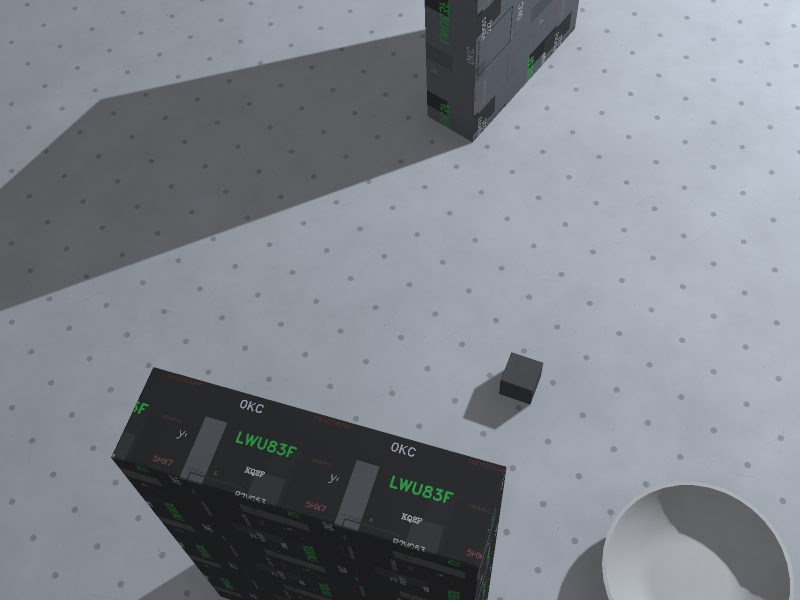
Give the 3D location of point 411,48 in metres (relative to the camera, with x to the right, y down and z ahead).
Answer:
(0.012, -0.261, 1.093)

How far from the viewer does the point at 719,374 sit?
90.2cm

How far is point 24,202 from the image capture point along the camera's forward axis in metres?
1.018

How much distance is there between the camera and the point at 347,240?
3.222ft

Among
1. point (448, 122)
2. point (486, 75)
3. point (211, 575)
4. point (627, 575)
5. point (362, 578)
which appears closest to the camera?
point (362, 578)

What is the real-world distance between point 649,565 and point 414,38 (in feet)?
1.915

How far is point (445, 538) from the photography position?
1.730 feet

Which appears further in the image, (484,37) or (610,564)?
(484,37)

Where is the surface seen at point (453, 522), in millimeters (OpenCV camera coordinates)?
(27, 112, 531)

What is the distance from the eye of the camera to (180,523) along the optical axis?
25.28 inches

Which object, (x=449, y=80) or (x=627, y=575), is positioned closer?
(x=627, y=575)

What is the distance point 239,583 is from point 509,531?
22.2 cm

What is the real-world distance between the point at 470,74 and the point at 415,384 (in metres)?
0.284

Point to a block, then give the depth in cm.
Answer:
(520, 378), 87.6 cm

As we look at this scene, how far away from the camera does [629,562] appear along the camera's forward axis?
817 mm

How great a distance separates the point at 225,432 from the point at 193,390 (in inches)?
1.24

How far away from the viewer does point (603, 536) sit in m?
0.838

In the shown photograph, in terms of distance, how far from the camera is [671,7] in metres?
1.107
